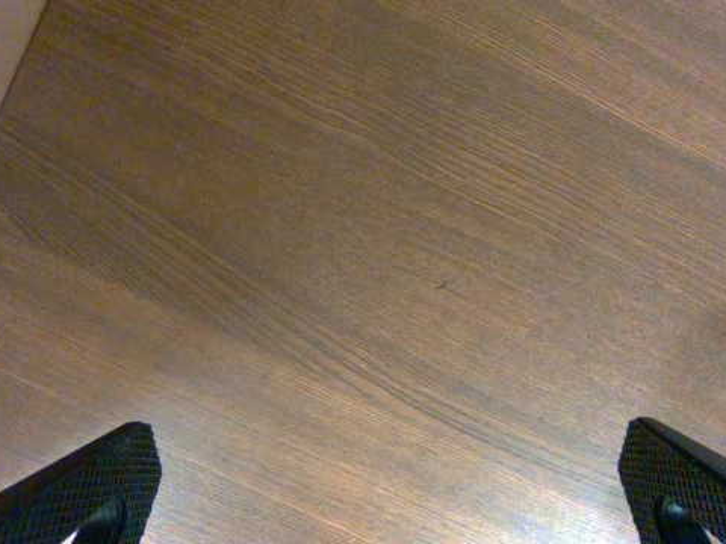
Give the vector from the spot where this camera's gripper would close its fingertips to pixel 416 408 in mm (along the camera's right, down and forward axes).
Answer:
(36, 70, 274)

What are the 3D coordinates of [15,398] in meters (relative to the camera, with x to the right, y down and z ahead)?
(-0.261, 0.095, 0.384)

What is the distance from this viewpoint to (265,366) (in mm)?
375

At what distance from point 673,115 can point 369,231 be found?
249mm

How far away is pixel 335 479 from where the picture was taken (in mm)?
373

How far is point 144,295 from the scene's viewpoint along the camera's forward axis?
378 mm

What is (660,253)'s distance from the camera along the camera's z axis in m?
0.36

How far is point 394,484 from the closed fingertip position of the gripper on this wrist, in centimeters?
30.4

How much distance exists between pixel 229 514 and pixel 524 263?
29.3 cm

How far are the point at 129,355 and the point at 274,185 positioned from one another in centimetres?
16.9

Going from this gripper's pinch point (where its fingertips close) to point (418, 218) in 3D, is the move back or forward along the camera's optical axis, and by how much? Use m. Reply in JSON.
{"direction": "forward", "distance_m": 0.273}

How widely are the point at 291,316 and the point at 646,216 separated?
0.28 meters

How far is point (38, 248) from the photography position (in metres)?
0.38

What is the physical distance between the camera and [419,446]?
36.9 cm

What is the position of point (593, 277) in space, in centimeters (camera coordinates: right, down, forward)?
(17.6, 0.4, 36.2)

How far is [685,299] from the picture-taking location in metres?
0.36

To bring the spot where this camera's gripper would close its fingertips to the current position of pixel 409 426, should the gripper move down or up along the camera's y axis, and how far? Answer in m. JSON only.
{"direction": "down", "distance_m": 0.083}

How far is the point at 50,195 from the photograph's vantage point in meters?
0.38

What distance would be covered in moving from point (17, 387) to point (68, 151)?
0.18 meters

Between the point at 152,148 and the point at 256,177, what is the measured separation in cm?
8.1

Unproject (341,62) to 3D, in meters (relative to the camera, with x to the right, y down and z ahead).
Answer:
(-0.016, -0.157, 0.371)

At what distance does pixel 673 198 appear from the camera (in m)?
0.36
